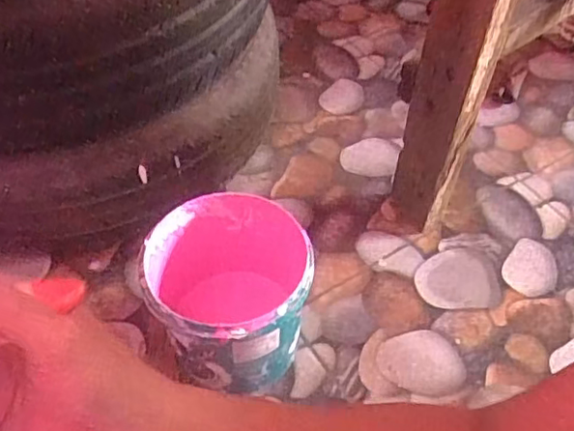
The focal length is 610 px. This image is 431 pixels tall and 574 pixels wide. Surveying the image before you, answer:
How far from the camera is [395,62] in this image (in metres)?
1.04

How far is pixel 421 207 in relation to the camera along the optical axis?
0.80 meters

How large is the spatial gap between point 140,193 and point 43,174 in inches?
4.29

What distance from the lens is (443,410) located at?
0.35 m

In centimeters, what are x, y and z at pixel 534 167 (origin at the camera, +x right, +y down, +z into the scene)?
(35.8, -6.9, 88.4)

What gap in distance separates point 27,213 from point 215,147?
0.23 m

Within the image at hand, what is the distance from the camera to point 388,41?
1.08 metres

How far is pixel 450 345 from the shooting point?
0.71 metres

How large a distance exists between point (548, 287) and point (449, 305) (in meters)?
0.13

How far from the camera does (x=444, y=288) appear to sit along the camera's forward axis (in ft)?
2.49

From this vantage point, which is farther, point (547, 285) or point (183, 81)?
point (547, 285)

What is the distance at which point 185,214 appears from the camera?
0.64 m

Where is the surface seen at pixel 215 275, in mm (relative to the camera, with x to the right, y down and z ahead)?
(-87, 73, 738)

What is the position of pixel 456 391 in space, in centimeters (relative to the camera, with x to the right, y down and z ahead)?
(18.5, 19.2, 66.8)

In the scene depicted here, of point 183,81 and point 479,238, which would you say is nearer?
point 183,81

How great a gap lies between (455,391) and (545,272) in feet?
0.69

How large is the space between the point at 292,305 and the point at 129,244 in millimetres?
298

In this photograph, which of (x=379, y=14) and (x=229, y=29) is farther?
(x=379, y=14)

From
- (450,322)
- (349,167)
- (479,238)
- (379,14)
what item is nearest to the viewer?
(450,322)

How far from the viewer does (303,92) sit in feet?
3.23

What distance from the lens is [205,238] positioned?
692mm

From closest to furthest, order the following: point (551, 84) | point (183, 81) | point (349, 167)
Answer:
point (183, 81), point (349, 167), point (551, 84)

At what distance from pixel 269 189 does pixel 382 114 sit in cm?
22.6
